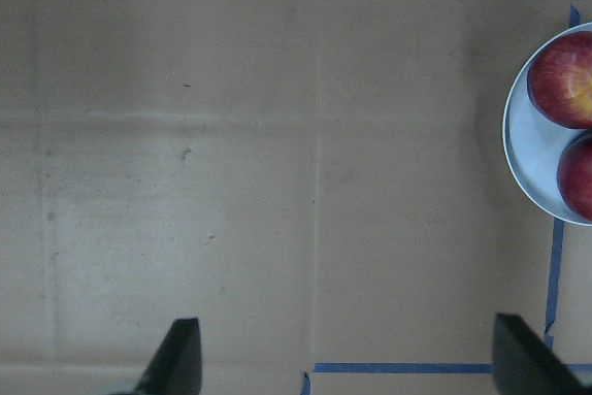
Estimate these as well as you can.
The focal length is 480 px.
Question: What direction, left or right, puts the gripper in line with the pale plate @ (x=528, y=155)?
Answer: right

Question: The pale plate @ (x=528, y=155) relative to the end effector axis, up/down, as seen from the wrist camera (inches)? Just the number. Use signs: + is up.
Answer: 1.2

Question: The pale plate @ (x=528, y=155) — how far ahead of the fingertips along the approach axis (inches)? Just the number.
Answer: 11.1

